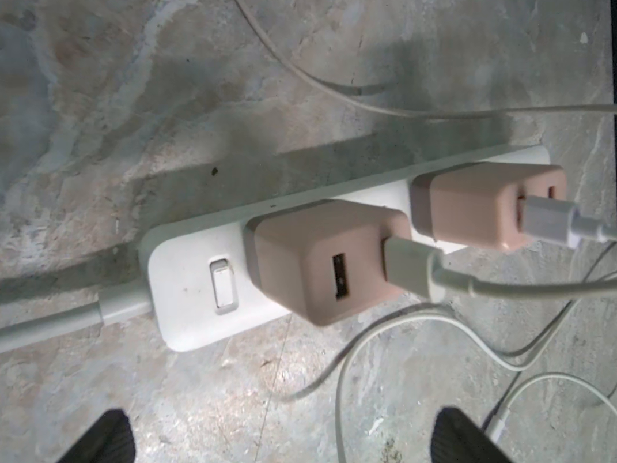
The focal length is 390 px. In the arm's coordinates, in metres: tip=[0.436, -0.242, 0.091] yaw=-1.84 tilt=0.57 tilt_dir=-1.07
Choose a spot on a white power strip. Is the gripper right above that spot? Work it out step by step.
White power strip: pixel (208, 302)
Spot straight below the gripper: (221, 342)
Gap right in the picture ≈ -0.004 m
Gap up in the picture ≈ 0.015 m
Picture right, in the arm's axes = (cos(yaw), sin(yaw)) = (cos(-1.84), sin(-1.84)) = (-0.266, -0.964)
Picture up, in the arm's axes = (-sin(yaw), cos(yaw)) = (0.964, -0.266)
Move = gap right * picture right + gap up * picture up = -0.004 * (-0.266, -0.964) + 0.015 * (0.964, -0.266) = (0.016, 0.000) m
New position = tip + move = (0.436, -0.242) + (0.016, 0.000) = (0.452, -0.242) m
Distance to move = sqrt(0.016^2 + 0.000^2) = 0.016 m
Lined up (within 0.02 m)? 0.016 < 0.02, so yes
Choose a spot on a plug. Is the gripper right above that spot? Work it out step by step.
Plug: pixel (312, 247)
Spot straight below the gripper: (221, 342)
Gap right in the picture ≈ 0.014 m
Gap up in the picture ≈ 0.039 m
Picture right, in the arm's axes = (cos(yaw), sin(yaw)) = (cos(-1.84), sin(-1.84)) = (-0.266, -0.964)
Picture up, in the arm's axes = (-sin(yaw), cos(yaw)) = (0.964, -0.266)
Move = gap right * picture right + gap up * picture up = 0.014 * (-0.266, -0.964) + 0.039 * (0.964, -0.266) = (0.034, -0.024) m
New position = tip + move = (0.436, -0.242) + (0.034, -0.024) = (0.470, -0.266) m
Distance to move = sqrt(0.034^2 + (-0.024)^2) = 0.042 m
Lined up (within 0.02 m)? 0.042 >= 0.02, so no
